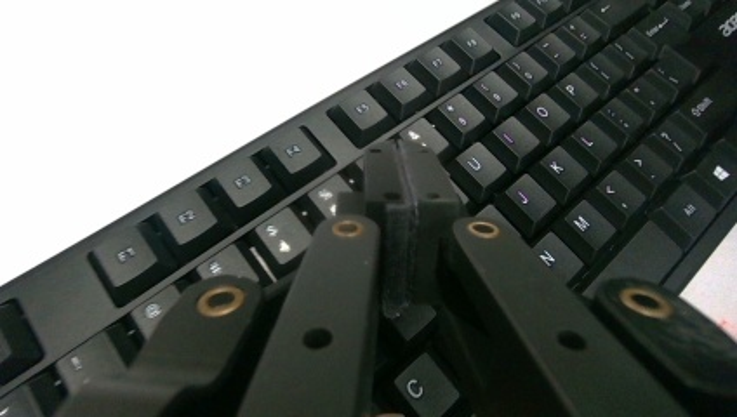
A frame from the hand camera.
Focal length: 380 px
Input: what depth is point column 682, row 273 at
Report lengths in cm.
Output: Point column 682, row 273 sits about 12.5 cm away.
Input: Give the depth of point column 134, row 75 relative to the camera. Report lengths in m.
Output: Point column 134, row 75 sits about 0.154 m away.
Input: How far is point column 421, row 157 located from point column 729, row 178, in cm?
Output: Looks like 12.4 cm.
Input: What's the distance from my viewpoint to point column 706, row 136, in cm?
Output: Depth: 14.5 cm.
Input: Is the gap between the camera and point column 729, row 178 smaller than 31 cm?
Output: Yes.
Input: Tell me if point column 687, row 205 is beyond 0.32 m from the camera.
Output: No.
